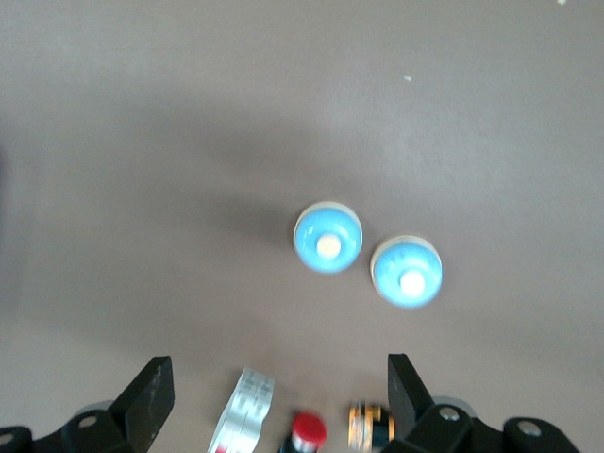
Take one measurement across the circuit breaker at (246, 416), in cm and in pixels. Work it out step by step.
Actual size: about 4.0 cm
Endpoints: (223, 408), (262, 423)
Apparent size = sqrt((262 - 223)^2 + (423 - 408)^2) = 42 px
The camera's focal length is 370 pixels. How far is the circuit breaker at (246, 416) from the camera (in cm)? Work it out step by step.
Depth = focal length * actual size / apparent size = 370 * 4.0 / 42 = 35.2 cm
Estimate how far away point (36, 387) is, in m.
0.418
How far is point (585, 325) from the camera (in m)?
0.342
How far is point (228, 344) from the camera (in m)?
0.382
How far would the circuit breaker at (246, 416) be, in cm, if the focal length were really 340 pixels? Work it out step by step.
Depth = focal length * actual size / apparent size = 340 * 4.0 / 42 = 32.4 cm
